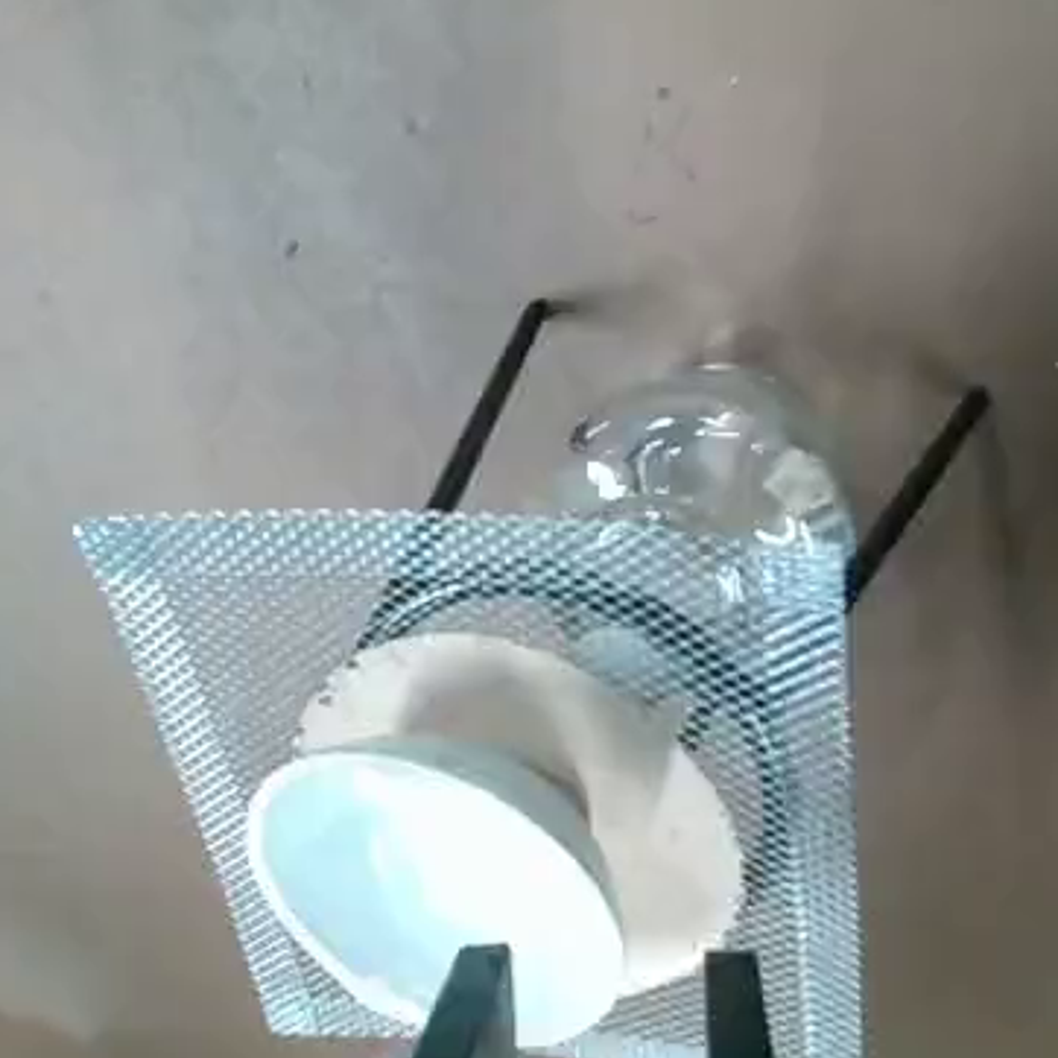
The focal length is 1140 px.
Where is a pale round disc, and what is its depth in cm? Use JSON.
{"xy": [498, 691], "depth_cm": 18.4}
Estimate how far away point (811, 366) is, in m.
0.274
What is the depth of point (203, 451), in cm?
33.9
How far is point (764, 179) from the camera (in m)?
0.254
